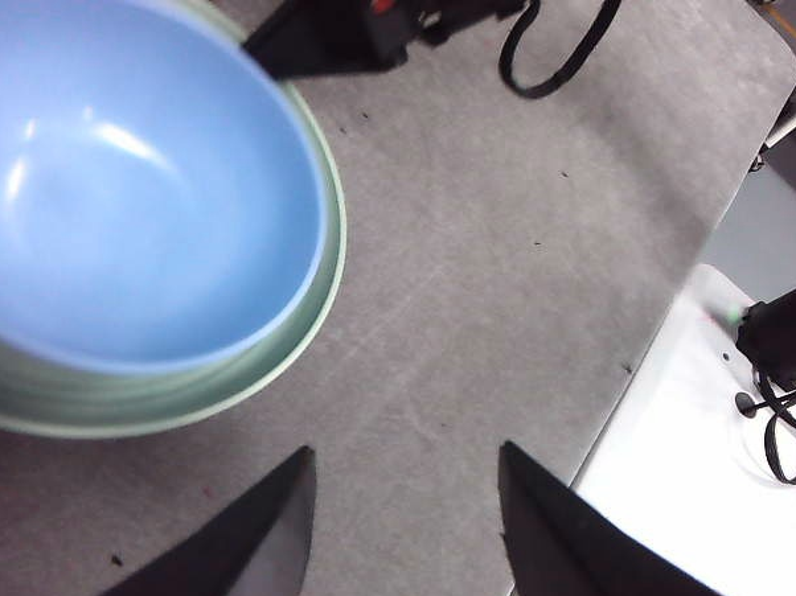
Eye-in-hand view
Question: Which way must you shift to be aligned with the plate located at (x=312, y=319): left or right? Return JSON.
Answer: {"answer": "left"}

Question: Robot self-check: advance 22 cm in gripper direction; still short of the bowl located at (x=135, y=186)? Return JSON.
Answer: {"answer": false}

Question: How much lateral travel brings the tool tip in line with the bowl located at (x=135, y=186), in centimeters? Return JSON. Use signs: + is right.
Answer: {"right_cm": -12.0}

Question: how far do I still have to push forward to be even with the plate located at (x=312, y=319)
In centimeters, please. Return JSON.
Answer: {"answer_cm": 16.0}

